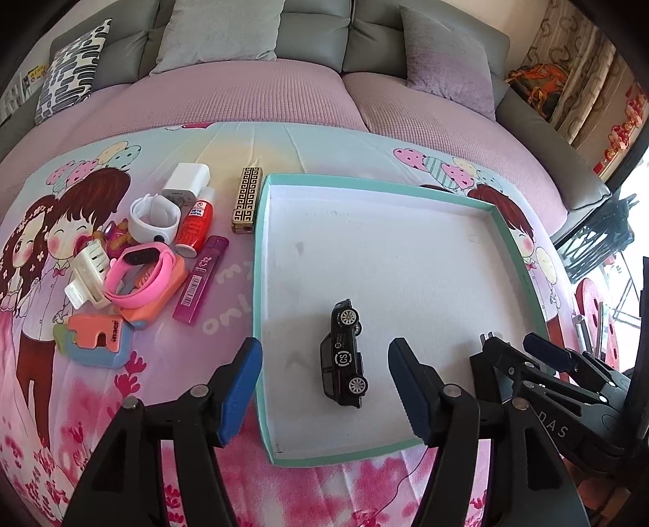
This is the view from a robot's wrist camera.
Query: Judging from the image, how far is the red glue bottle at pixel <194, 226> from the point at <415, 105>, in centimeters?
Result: ~58.9 cm
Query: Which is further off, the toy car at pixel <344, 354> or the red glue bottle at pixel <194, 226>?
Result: the red glue bottle
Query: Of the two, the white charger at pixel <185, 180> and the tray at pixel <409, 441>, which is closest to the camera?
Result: the tray
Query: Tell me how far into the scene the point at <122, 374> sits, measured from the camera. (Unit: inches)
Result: ~5.4 in
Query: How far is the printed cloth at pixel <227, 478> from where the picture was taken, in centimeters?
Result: ~11.9 cm
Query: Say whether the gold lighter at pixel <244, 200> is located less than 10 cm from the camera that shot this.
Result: no
